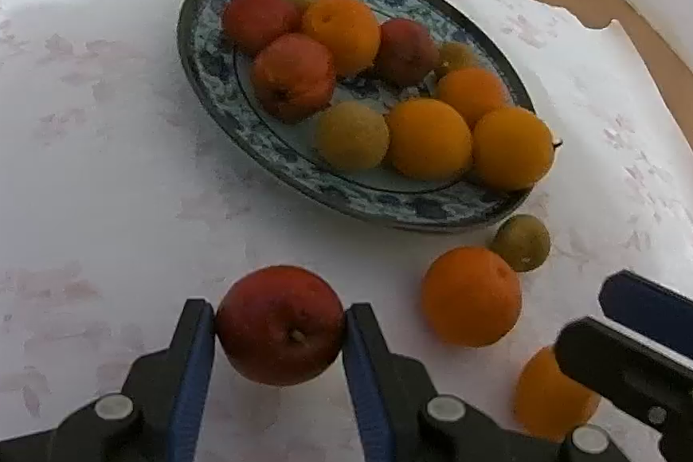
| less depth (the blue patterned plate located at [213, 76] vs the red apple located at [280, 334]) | The red apple. |
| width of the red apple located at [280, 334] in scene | 0.030 m. |
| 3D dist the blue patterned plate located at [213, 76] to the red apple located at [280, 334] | 0.114 m. |
